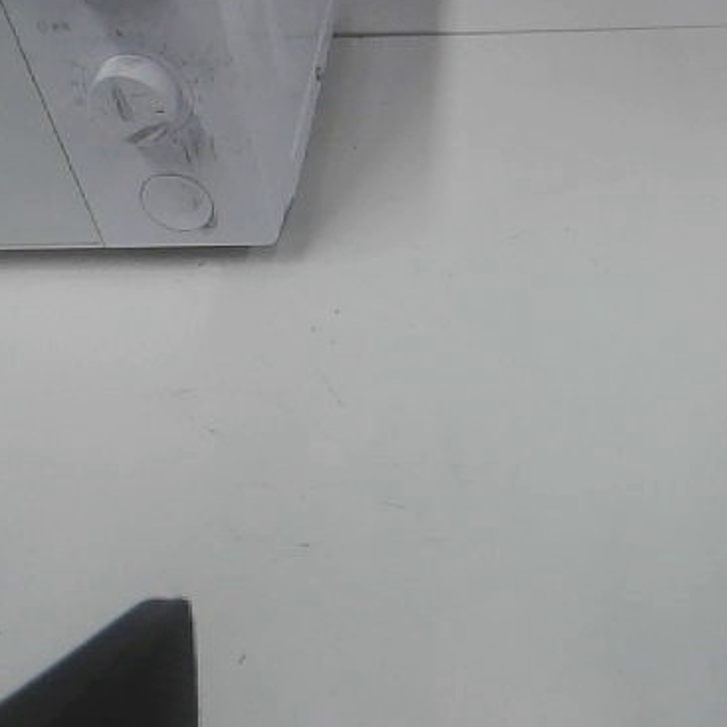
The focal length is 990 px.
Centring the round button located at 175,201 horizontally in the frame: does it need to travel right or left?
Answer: right
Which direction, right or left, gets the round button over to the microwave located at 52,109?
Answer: left
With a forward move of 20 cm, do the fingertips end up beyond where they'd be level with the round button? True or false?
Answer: false
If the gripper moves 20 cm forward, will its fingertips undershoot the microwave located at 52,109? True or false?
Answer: true
